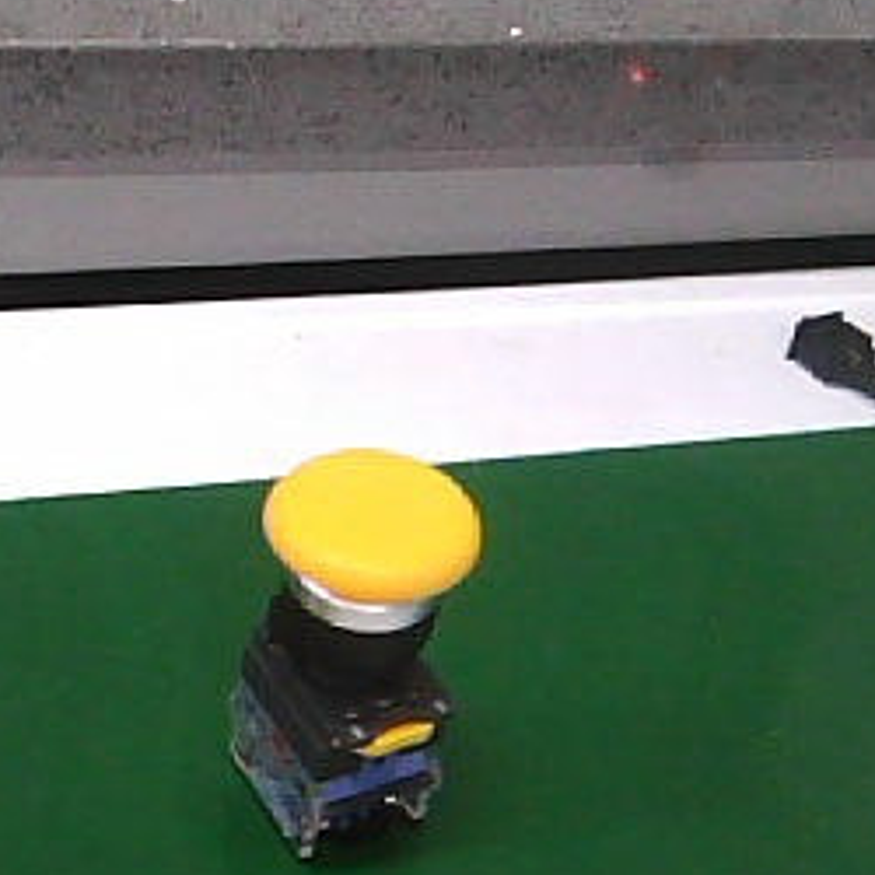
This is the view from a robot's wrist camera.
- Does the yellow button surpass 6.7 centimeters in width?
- No
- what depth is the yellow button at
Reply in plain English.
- The yellow button sits about 29 centimeters away.
